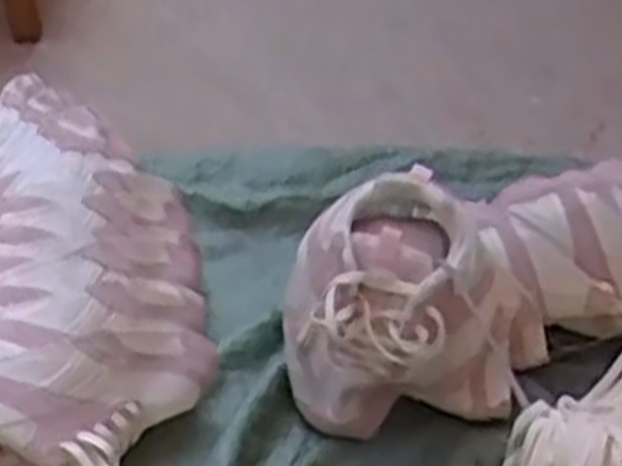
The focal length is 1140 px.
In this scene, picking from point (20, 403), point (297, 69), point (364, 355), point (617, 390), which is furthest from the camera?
point (297, 69)

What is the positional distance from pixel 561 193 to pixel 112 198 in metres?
0.417

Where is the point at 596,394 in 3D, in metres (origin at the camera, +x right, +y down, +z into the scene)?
(0.251, 0.144, 1.038)

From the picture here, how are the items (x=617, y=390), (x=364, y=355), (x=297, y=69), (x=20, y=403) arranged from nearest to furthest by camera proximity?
(x=20, y=403)
(x=364, y=355)
(x=617, y=390)
(x=297, y=69)

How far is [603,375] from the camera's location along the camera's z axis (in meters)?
1.080

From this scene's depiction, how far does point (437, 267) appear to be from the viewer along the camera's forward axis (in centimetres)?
92.5

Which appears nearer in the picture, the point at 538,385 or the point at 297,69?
the point at 538,385

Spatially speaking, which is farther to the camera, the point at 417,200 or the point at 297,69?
the point at 297,69

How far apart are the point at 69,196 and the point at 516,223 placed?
0.401 m

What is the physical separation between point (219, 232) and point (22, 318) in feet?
1.053

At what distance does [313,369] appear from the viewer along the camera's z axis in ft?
3.196

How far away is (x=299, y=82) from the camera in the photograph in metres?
1.326

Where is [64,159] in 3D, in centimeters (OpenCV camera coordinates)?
(-23.1, -6.9, 105.7)

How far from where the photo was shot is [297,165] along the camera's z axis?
123.9cm

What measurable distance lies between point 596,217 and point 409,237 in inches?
9.20

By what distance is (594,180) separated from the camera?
111.4 cm

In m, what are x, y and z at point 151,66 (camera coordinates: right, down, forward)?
(-0.206, -0.216, 1.463)

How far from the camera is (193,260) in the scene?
1.071 metres

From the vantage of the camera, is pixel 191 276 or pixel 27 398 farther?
pixel 191 276

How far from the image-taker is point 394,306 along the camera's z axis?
90.8cm

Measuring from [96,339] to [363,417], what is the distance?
0.242 m

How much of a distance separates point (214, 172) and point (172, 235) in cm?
22.9

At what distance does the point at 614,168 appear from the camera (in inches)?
44.92
